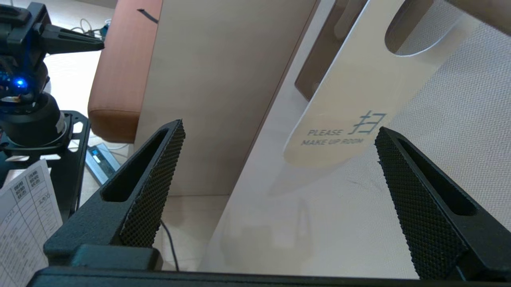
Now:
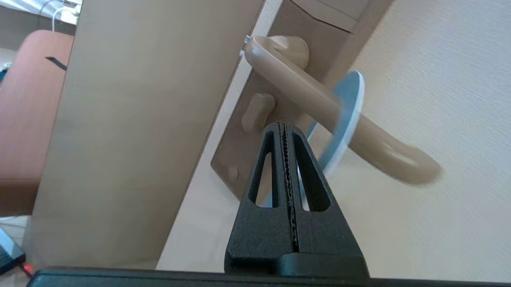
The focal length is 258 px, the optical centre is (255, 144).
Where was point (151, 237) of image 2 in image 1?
[224, 176]
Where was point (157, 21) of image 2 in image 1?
out of view
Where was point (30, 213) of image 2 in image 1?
[132, 141]
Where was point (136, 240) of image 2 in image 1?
[211, 177]
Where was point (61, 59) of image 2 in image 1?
[150, 11]
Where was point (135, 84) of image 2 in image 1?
[216, 24]
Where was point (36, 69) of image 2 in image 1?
[131, 20]
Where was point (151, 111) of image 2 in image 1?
[230, 52]
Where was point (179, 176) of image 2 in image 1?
[251, 120]
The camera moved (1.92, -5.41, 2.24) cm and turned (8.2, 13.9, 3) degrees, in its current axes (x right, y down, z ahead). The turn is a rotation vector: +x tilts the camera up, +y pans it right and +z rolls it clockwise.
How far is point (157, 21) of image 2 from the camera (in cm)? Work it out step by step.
In image 1: out of view, so can't triangulate
Depth by eye ≈ 52.6 cm
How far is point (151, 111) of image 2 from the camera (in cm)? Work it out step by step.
In image 1: (230, 52)
Lens distortion: small
Corrected for the turn = (230, 52) rotated by (-8.2, -13.9, -3) degrees = (162, 91)
Shift in y = 91 - 111 = -20 px
Pixels from centre = 91 - 144 = -53 px
Depth = (focal length × move down - pixels from centre × move ahead) / shift = (258 × (-5.41) - (-53) × 2.24) / (-20) = (-1395.78 - (-118.72)) / (-20) = -1277.06 / (-20) = 63.9 cm
